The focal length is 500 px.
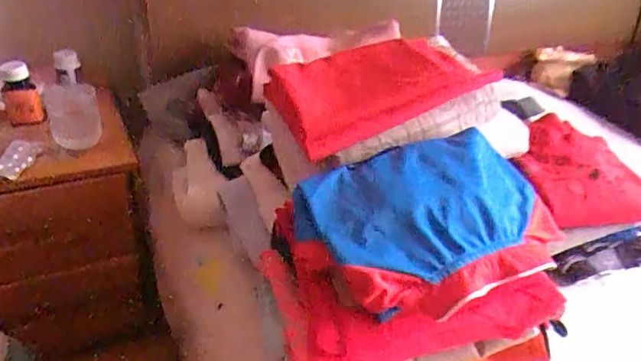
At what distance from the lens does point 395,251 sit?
48.3 centimetres

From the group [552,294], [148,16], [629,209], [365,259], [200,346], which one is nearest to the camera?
[365,259]

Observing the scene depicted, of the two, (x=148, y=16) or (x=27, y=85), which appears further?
(x=148, y=16)

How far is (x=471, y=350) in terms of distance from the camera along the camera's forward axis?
1.749 ft

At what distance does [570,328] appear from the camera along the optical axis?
0.633 metres

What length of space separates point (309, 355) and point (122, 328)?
1.564 ft

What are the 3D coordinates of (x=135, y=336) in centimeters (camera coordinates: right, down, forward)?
(-29.7, 25.1, 80.1)

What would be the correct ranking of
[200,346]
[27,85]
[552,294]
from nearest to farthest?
1. [552,294]
2. [200,346]
3. [27,85]

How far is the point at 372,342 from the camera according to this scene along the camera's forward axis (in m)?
0.458

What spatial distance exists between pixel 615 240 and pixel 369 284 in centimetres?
52.3

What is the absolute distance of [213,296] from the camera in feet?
2.465

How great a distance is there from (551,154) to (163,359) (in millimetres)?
670

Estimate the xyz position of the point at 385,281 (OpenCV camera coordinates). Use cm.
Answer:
(5.9, 9.2, 45.4)

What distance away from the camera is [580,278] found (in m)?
0.745

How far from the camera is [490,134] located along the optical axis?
26.96 inches

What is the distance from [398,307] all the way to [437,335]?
67mm

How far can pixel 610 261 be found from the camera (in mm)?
762

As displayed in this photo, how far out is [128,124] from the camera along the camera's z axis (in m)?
1.000

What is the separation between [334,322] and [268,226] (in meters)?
0.214

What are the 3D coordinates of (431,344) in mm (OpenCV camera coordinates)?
(110, 163, 494)

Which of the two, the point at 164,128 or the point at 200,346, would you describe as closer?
the point at 200,346

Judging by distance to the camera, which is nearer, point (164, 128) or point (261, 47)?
point (261, 47)

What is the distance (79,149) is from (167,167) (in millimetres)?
149
